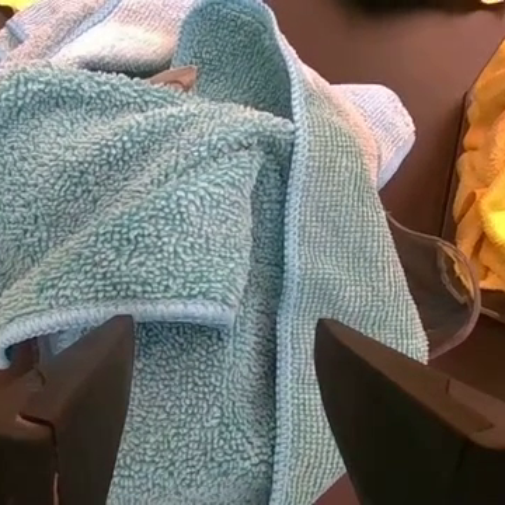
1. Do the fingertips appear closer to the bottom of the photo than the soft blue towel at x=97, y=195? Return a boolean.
True
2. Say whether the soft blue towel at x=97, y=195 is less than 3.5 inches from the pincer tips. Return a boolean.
True
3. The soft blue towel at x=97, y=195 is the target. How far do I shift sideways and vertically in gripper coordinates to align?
Left: 1.5 inches; up: 0.9 inches
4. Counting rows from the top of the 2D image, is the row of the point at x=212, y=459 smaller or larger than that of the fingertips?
Larger
